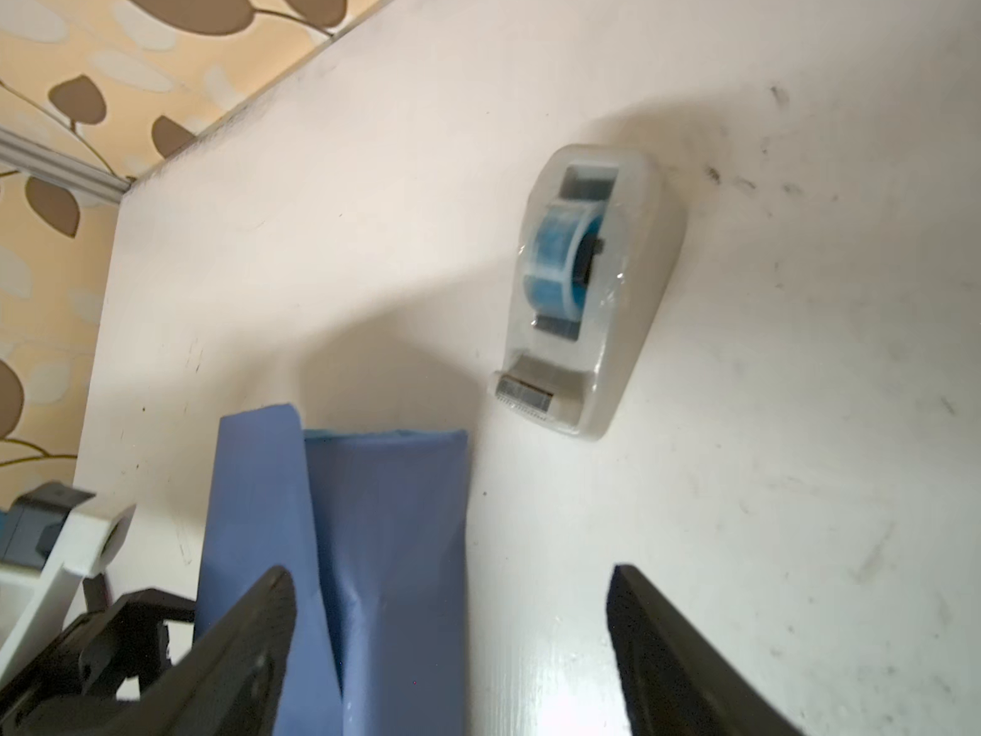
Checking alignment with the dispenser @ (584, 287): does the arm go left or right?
Right
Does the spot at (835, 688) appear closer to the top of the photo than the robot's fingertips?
No
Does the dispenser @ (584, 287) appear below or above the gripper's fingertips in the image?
Above
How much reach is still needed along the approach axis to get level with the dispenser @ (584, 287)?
10.1 cm
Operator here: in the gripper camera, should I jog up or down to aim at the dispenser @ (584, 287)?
Up
